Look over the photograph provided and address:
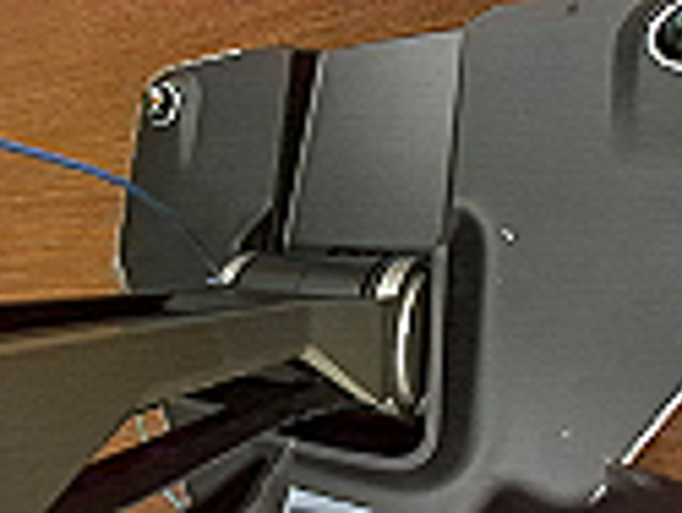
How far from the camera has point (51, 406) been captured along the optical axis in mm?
161

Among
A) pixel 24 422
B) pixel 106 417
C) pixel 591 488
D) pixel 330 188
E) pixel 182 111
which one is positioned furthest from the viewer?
pixel 182 111

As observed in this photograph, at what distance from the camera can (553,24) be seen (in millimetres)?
409

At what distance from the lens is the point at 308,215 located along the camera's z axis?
529 millimetres

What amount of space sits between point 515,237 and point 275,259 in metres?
0.197

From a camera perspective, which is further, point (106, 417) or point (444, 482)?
point (444, 482)

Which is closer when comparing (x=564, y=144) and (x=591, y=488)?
(x=591, y=488)

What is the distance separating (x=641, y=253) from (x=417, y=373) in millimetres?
193

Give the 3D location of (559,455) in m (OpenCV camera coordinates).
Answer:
(0.166, 0.152, 0.365)

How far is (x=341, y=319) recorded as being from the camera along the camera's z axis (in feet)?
1.026

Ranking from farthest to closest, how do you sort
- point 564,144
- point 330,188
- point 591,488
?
point 330,188, point 564,144, point 591,488

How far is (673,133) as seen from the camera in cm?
36.0

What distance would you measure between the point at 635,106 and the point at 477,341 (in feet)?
0.734

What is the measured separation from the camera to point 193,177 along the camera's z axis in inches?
22.34

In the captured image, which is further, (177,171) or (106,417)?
(177,171)

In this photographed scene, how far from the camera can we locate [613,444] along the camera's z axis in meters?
0.353

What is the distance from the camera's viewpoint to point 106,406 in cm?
17.5

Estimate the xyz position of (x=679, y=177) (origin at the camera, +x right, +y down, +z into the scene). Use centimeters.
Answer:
(25.4, -6.0, 35.6)

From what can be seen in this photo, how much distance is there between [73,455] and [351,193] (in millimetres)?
383

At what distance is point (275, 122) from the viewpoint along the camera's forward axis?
1.724ft

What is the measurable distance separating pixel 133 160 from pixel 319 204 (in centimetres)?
25.3

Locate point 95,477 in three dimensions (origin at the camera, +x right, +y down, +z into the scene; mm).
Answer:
(-93, 84, 193)

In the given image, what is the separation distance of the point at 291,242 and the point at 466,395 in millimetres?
243
